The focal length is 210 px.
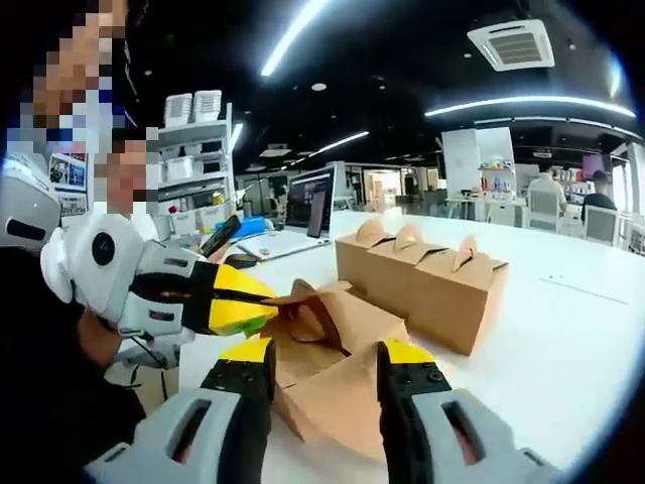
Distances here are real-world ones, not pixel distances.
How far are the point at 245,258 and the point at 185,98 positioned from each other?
7.375 ft

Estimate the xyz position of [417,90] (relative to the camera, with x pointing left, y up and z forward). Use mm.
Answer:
(-1469, 2456, 2523)

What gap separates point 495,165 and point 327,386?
13.243 ft

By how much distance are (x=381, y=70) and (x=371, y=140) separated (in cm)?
296.1

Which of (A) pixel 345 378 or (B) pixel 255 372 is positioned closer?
(B) pixel 255 372

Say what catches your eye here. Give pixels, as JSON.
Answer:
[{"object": "white table", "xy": [564, 333]}]

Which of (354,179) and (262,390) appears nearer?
(262,390)

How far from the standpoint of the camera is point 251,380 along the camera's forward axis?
0.221 ft

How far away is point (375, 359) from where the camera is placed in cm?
11.7

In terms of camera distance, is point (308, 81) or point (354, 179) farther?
point (354, 179)

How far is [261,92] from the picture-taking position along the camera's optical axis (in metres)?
2.587

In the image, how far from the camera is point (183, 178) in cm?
167.4

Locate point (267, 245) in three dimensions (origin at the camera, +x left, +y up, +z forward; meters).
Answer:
(0.204, -0.008, 0.722)

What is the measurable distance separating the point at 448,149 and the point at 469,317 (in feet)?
17.487

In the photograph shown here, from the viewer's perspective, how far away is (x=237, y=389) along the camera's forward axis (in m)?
0.060

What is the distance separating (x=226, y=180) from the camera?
1920 mm

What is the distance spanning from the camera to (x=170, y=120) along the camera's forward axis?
1495mm

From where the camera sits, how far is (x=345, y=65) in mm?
2038
